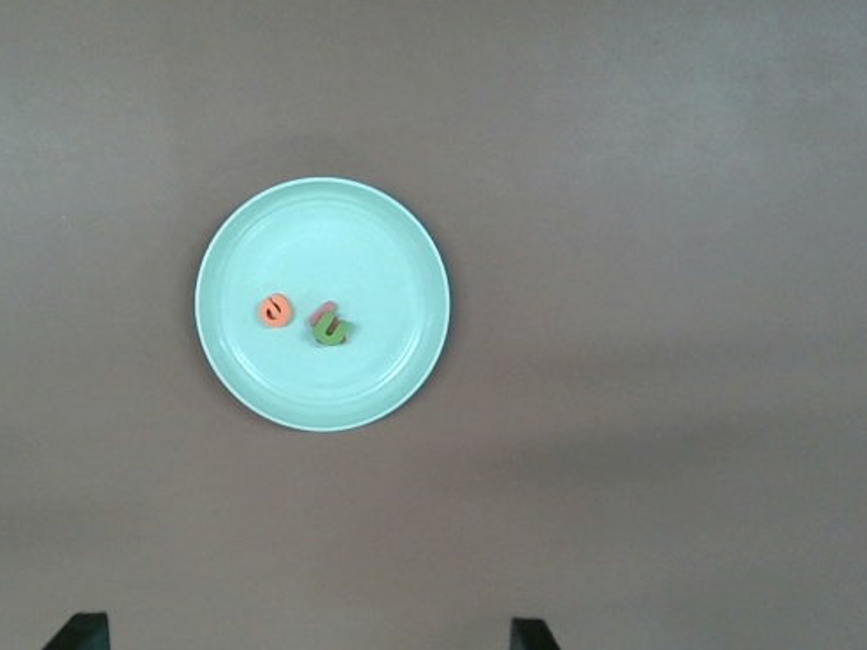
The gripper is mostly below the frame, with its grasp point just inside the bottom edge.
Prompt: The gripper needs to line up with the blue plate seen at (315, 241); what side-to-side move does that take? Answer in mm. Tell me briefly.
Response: About 21 millimetres left.

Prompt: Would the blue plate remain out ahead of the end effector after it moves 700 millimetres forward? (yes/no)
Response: No.

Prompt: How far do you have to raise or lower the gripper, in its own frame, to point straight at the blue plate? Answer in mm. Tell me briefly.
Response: Offset is 129 millimetres up.

